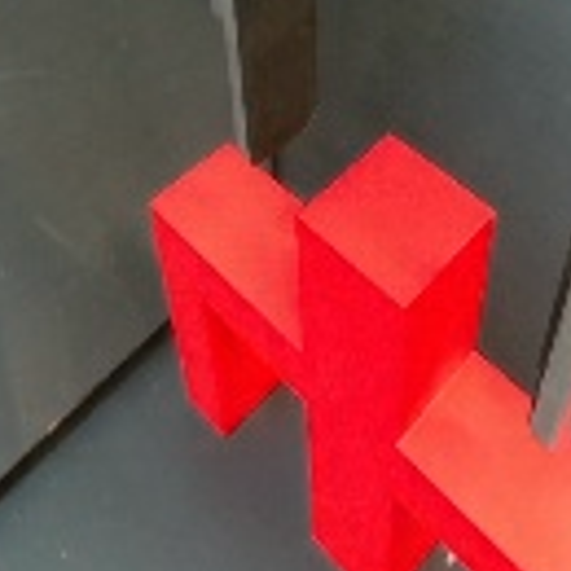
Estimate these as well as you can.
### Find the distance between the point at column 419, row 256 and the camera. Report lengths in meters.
0.139

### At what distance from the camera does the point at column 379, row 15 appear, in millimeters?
272

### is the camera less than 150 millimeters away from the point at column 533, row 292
No.

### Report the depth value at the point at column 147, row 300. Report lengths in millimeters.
258

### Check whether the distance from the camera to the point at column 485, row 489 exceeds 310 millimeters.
No.

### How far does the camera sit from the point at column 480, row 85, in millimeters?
246

